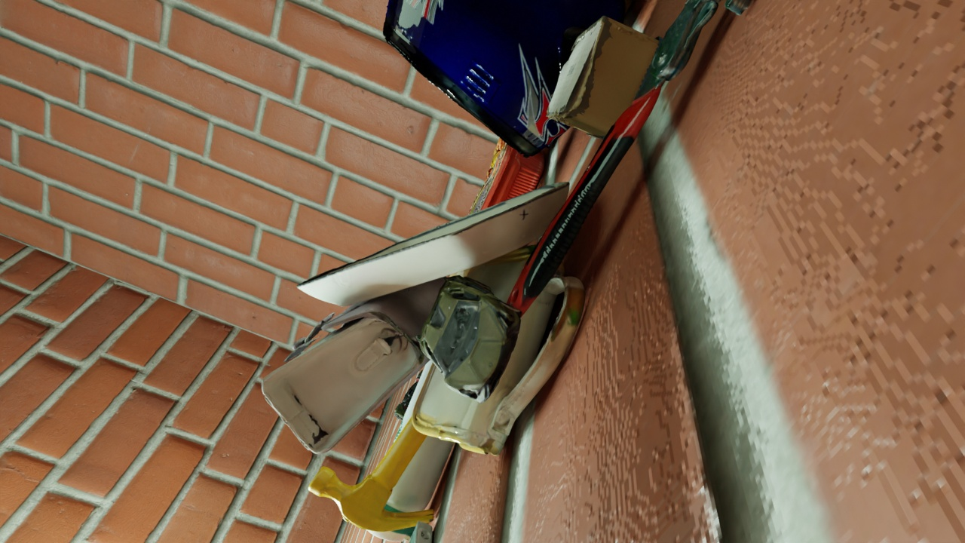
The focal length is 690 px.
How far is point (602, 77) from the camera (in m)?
0.572
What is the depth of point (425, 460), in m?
0.746
